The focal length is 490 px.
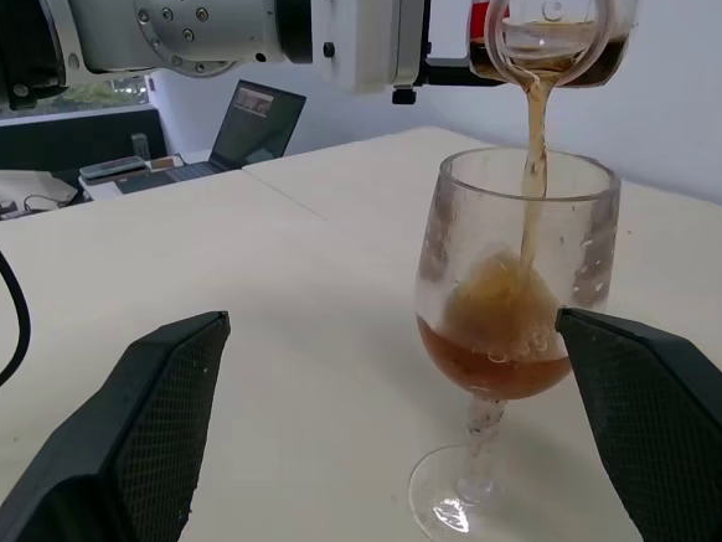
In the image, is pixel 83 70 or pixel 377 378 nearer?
pixel 83 70

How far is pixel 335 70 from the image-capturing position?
185mm

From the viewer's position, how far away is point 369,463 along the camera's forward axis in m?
0.27

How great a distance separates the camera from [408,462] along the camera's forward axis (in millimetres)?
274

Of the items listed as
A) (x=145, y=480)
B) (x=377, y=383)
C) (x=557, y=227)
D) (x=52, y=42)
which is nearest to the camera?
(x=145, y=480)

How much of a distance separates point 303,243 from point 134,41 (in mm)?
301

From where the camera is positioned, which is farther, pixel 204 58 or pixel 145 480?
pixel 204 58

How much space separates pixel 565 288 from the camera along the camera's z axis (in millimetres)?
167

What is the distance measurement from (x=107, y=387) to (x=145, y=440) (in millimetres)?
11

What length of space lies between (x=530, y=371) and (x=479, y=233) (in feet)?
0.18

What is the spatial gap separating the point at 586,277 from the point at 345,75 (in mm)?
111

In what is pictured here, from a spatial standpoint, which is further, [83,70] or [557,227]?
[83,70]

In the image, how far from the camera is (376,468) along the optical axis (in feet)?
0.89

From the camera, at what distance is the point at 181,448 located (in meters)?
0.07

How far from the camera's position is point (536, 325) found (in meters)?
0.17

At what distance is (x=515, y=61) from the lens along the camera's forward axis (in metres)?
0.16

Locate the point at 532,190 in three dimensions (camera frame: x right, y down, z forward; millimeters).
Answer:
(63, -29, 181)

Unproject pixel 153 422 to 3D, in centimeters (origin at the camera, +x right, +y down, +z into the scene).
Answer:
(-2.8, 2.1, 6.5)

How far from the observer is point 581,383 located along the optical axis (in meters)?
0.10

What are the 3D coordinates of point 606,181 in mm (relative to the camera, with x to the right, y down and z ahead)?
(84, -31, 170)

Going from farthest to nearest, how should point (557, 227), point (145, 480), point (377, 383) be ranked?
point (377, 383), point (557, 227), point (145, 480)

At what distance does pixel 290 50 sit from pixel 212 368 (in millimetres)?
190

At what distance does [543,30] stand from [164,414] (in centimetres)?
16.0
